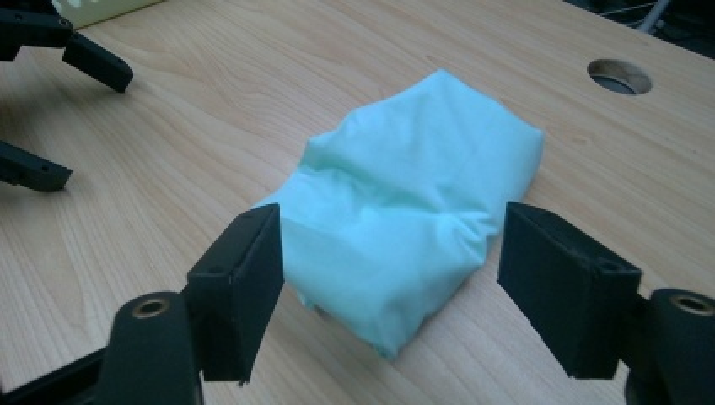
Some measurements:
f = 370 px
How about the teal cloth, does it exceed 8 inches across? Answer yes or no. no
